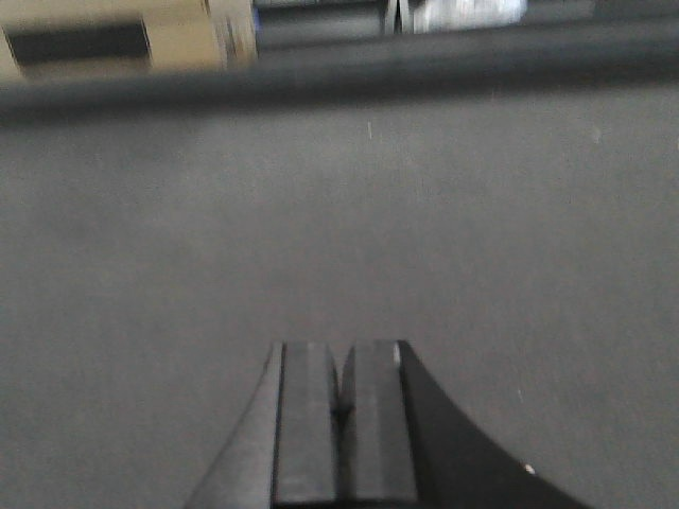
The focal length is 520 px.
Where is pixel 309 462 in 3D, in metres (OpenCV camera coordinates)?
(-0.005, 0.035, 0.081)

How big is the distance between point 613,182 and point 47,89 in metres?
0.858

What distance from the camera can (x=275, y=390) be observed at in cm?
9.6

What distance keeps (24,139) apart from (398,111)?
24.06 inches

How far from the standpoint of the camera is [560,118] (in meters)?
0.737

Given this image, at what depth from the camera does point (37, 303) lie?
524 mm

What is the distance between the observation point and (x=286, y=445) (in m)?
0.084

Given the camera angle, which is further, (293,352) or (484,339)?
(484,339)

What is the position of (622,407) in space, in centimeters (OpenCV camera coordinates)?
(19.9, 12.1, 37.5)

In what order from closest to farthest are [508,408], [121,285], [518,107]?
[508,408] < [121,285] < [518,107]

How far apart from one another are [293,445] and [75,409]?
402 millimetres

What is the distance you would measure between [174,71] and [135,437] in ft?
2.077

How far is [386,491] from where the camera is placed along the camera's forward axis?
78 mm

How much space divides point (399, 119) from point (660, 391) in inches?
20.38

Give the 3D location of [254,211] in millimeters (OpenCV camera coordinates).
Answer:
(-103, -30, 623)

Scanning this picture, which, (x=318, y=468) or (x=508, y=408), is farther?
(x=508, y=408)

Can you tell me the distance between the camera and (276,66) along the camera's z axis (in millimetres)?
828

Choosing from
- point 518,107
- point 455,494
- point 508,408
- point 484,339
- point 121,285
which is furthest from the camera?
point 518,107

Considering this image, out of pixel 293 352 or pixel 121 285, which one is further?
pixel 121 285

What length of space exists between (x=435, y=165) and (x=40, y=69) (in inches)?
27.02

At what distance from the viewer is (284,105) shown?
0.859 metres

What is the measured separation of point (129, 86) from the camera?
0.859 metres

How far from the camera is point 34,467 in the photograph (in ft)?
1.242
